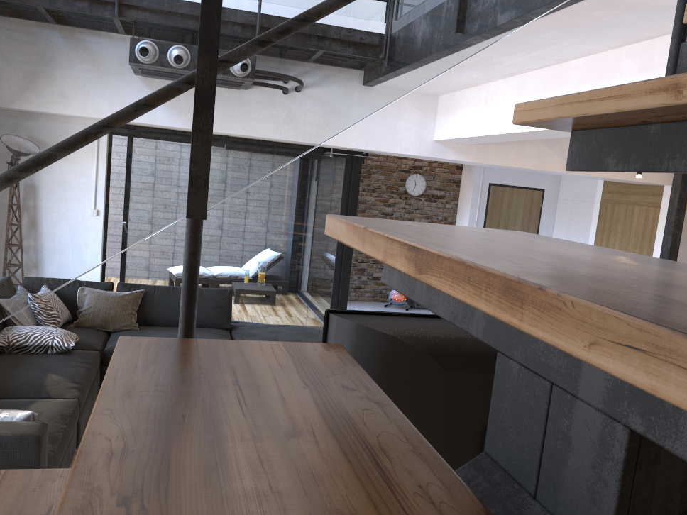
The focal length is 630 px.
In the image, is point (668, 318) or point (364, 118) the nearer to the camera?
point (668, 318)

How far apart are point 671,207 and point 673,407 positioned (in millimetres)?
5727

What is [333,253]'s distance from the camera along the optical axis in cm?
696

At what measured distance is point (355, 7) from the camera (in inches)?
35.7

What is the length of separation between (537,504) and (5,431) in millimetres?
2581

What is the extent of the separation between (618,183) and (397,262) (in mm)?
8451

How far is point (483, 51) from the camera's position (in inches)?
166

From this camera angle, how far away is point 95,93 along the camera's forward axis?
84cm

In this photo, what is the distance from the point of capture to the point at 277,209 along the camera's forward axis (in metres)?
6.93

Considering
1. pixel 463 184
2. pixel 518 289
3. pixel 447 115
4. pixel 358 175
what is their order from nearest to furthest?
pixel 518 289
pixel 447 115
pixel 358 175
pixel 463 184

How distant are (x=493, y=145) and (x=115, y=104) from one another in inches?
242

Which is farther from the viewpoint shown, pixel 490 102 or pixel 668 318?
pixel 490 102

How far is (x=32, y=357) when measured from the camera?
161 inches

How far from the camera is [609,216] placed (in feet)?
27.3

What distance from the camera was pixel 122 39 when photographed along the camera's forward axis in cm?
84

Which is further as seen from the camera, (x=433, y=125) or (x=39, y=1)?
(x=433, y=125)

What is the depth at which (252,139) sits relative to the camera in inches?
35.3

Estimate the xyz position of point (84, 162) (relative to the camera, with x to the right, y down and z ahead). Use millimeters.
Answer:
(-349, -127, 846)

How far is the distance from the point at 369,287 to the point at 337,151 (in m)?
3.95

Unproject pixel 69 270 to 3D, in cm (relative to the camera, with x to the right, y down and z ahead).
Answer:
(-38, 2, 86)

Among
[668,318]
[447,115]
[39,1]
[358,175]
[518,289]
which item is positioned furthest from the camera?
[358,175]

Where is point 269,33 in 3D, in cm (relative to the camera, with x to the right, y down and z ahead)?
(-10, -31, 88)

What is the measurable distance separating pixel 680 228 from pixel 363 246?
5526mm
